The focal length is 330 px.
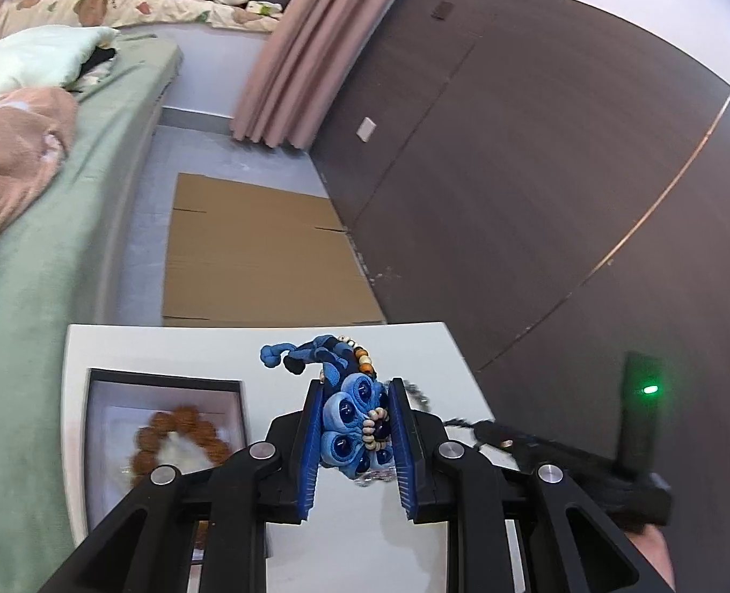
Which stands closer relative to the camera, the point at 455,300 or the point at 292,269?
the point at 455,300

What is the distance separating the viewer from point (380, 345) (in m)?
0.376

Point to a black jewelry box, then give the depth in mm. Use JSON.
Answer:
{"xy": [166, 386], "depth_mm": 180}

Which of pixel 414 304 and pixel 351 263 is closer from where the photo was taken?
pixel 414 304

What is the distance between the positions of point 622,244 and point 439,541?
63.9 centimetres

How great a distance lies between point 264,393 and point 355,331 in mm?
136

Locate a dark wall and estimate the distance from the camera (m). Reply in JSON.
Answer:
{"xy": [569, 177], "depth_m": 0.621}

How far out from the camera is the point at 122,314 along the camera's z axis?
653 mm

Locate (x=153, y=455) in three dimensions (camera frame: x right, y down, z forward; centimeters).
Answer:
(-14.4, 10.8, 17.2)

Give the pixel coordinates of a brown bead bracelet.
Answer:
[184,430]

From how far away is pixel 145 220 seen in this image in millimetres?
865

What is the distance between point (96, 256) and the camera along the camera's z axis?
1.079 ft

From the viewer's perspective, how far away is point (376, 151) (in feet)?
3.982

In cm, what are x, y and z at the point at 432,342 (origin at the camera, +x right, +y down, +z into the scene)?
(8.9, 6.0, 42.3)

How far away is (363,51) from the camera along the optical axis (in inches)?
52.43

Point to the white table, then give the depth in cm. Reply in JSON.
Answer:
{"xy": [354, 579], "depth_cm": 18.8}

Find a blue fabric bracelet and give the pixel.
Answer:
(349, 418)

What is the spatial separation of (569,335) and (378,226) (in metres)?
0.763

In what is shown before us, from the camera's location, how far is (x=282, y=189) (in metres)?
1.357

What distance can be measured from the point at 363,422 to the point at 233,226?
108.6 cm

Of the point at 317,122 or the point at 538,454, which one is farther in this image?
the point at 317,122

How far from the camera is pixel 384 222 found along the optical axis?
115.6 centimetres
